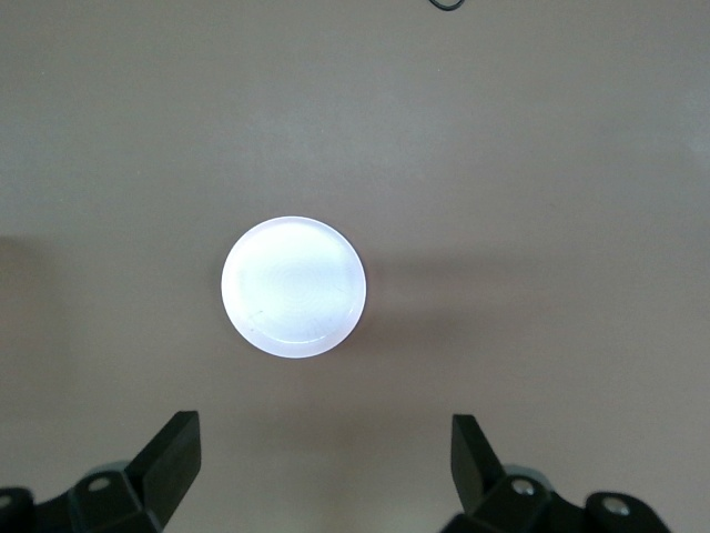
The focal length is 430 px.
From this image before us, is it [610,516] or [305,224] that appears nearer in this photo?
[610,516]

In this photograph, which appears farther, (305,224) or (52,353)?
(52,353)

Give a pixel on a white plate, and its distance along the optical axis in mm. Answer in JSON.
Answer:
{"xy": [294, 285], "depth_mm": 558}

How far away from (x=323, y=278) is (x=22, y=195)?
402mm

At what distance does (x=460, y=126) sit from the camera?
0.53 m

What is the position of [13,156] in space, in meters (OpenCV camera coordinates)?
(-0.437, -0.142, 0.540)

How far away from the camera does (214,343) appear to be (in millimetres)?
576

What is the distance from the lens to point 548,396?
0.58m

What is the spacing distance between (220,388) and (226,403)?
0.94 inches

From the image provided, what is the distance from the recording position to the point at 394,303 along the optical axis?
566mm

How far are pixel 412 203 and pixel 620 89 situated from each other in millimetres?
290

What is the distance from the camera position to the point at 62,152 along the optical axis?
1.768 ft

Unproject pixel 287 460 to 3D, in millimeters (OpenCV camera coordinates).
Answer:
(-98, 269, 599)

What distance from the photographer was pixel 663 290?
55.9 cm

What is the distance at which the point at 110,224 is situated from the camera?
1.814ft

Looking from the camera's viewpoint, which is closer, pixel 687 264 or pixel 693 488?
pixel 687 264

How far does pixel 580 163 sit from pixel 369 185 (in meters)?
0.27

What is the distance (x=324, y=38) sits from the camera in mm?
516
